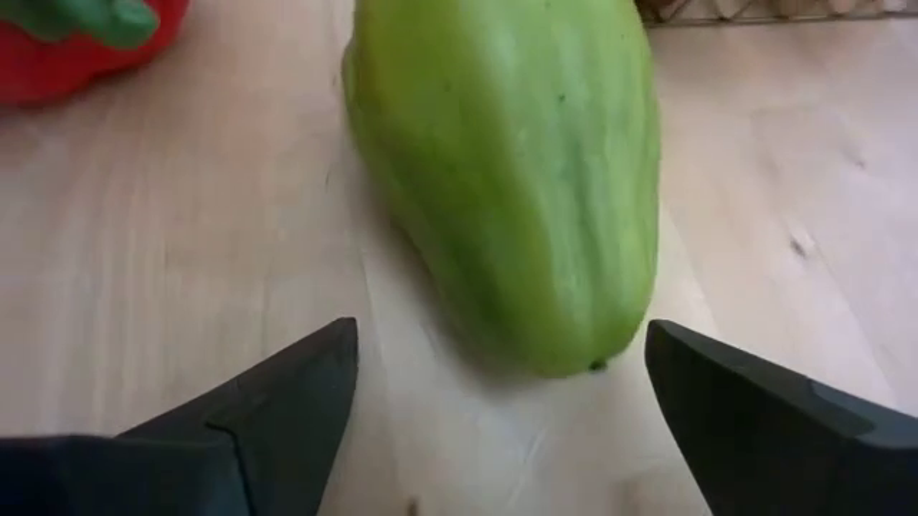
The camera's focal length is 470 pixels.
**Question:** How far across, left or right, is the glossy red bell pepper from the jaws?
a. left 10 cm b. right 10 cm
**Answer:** a

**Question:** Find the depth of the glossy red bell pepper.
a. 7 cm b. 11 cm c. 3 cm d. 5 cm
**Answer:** b

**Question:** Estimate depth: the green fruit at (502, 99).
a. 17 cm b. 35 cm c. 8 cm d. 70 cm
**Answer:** c

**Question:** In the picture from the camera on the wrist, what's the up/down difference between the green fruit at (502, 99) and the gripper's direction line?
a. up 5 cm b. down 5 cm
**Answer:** a

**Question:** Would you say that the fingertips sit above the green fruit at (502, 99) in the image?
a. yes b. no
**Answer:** b

